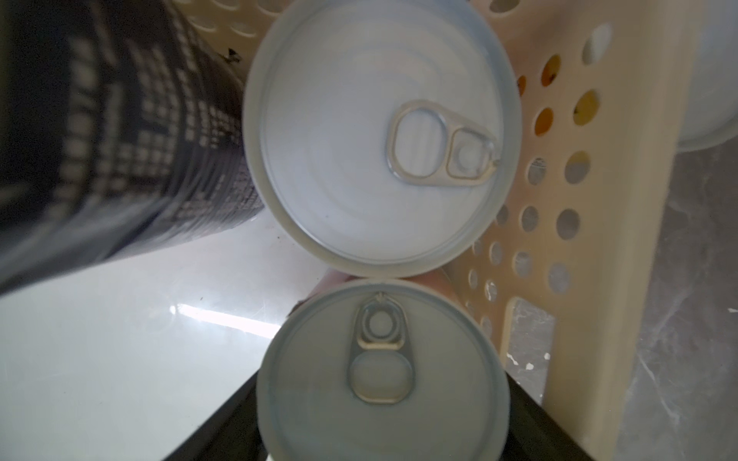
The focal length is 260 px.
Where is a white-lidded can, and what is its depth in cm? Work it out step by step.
Position in the image: (383, 128)
Opposite edges: (244, 138), (521, 138)
Apparent size = 521 − 244 = 277 px
Real size ≈ 7.8 cm
Depth = focal length × real size / apparent size = 260 × 7.8 / 277 = 7.3 cm
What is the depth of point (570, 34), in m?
0.073
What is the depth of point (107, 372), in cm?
13.4
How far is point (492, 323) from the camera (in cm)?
10.4
